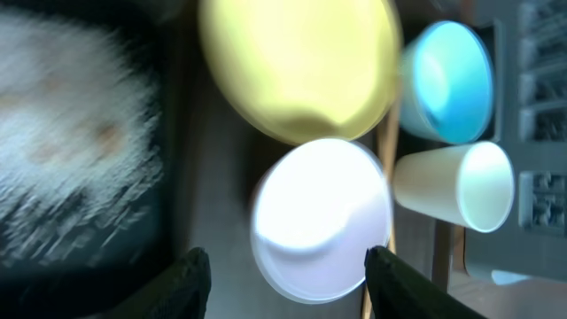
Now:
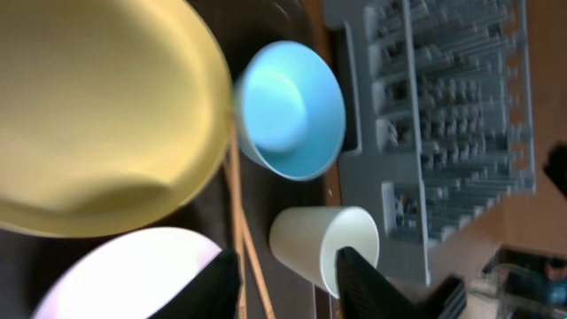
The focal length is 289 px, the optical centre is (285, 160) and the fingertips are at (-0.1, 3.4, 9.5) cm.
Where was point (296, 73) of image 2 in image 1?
[447, 53]
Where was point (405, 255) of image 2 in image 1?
[543, 246]
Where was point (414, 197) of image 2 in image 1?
[555, 193]
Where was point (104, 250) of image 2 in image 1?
[300, 150]
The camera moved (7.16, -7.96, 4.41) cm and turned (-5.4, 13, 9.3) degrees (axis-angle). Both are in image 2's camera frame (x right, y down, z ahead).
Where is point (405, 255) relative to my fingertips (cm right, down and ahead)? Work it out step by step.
Same point in image 1: (543, 246)
Lens distortion: small
With the camera's turn undone = (543, 246) rotated by (5.4, -13, -9.3) degrees = (447, 176)
Shift in y = 176 - 255 = -79 px
Pixels from centre = 176 - 160 = 16 px
Depth = (focal length * move down - pixels from centre * move ahead) / shift = (289 * (-7.96) - 16 * 4.41) / (-79) = (-2300.44 - 70.56) / (-79) = -2371 / (-79) = 30.0 cm
Right of the camera = (x - centre x) * depth / focal length = (405 - 285) * 30.0 / 289 = 12.5 cm
Down from the camera = (y - centre y) * depth / focal length = (255 - 160) * 30.0 / 289 = 9.9 cm
From the fingertips = (right, down, depth) - fingertips = (12.5, 9.9, 30.0) - (-0.1, 3.4, 9.5) = (12.6, 6.5, 20.5) cm
Between the fingers? no
